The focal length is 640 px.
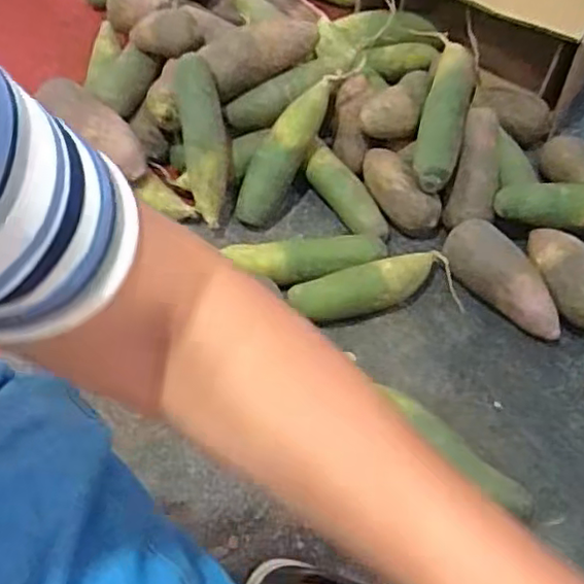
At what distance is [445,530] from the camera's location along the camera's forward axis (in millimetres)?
213

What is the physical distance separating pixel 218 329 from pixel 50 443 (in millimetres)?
130

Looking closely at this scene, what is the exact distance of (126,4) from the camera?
102.1 cm

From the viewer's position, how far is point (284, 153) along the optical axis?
83.1 cm

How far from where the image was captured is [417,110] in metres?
0.84

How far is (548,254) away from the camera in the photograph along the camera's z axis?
30.15 inches

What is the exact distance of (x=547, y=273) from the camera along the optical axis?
0.76m

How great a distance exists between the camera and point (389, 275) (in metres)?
0.77

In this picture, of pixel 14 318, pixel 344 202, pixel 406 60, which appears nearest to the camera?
pixel 14 318

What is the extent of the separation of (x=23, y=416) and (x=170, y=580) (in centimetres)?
11.5

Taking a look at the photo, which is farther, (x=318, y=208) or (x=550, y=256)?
(x=318, y=208)

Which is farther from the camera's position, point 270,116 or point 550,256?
point 270,116

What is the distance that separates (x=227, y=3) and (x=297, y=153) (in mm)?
380

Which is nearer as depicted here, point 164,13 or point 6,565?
point 6,565

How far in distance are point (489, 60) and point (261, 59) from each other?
0.37m

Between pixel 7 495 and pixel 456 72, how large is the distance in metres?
0.72

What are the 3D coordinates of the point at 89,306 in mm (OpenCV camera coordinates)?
(-69, 5, 222)

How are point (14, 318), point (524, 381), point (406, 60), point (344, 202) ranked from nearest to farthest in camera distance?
point (14, 318)
point (524, 381)
point (344, 202)
point (406, 60)

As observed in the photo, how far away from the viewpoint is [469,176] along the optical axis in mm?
829

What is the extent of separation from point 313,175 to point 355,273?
0.16 m

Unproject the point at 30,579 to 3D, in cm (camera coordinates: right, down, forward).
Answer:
(-10.9, 11.9, 26.4)

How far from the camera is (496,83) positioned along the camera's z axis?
956mm

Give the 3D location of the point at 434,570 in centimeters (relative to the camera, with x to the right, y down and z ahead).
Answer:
(4.8, 9.5, 21.2)
